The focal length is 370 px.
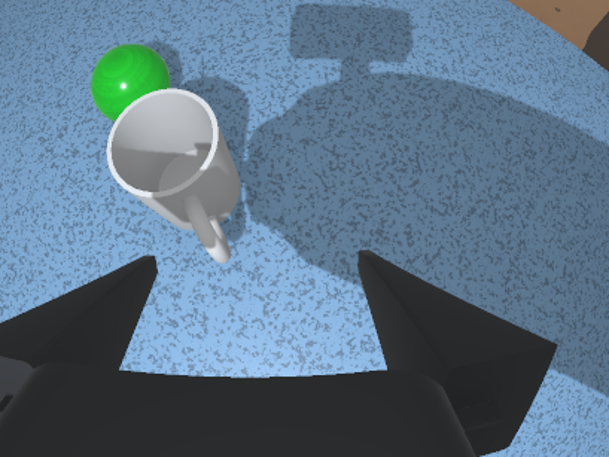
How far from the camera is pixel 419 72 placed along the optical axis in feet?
1.003

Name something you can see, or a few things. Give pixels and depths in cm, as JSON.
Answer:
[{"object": "mug", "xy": [169, 157], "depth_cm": 27.0}, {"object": "ball", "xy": [127, 78], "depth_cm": 22.9}]

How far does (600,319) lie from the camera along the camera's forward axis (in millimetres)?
264

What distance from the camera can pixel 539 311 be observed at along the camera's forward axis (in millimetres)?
265

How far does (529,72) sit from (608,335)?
270 millimetres

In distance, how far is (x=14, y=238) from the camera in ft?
0.864

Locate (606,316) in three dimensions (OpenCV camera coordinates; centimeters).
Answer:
(28.2, 9.0, 26.4)

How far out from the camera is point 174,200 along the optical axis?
0.195 metres

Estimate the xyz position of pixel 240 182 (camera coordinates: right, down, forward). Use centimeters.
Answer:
(-4.9, -3.5, 28.0)

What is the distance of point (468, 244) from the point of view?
0.275m

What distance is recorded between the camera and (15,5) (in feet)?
1.056

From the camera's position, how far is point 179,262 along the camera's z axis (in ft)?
0.873
